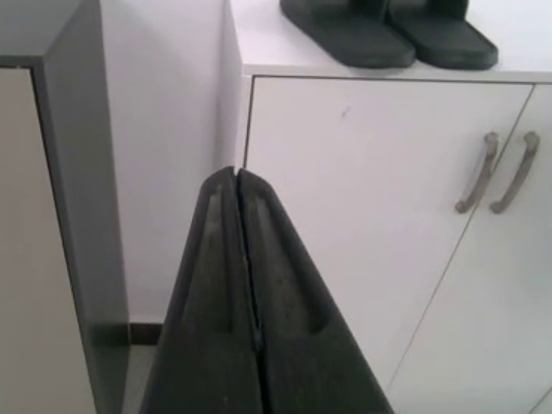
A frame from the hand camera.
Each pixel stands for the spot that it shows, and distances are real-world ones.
The direct distance between the spot at x=48, y=160 and the spot at x=363, y=12 works out to thirty-seven centimetres.
The z-distance from the camera to the spot at x=427, y=350 is seventy-nine centimetres.
The scene depth at the spot at x=310, y=188 is fifty-six centimetres.
